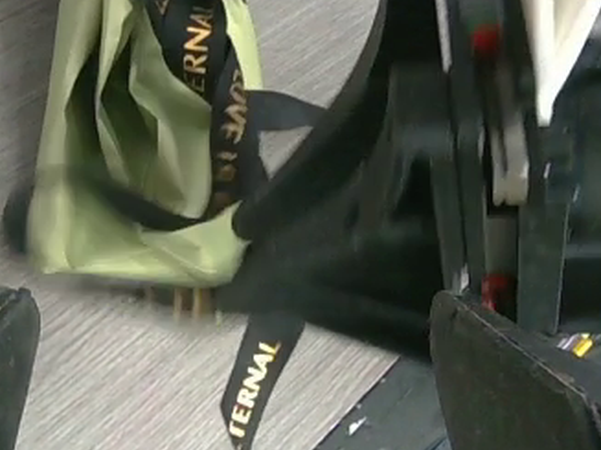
From the lens, the spot at (517, 94) is about 5.9 inches away.
Seen from the camera, the spot at (294, 421) lies at a depth of 15.0 inches.
The spot at (203, 399) lies at roughly 13.7 inches from the camera.
Of the pair the spot at (291, 416) and the spot at (375, 72), the one farther out is the spot at (291, 416).
Between the spot at (355, 280) and the spot at (291, 416), the distance is 7.5 inches.
The spot at (355, 280) lies at roughly 8.3 inches from the camera.
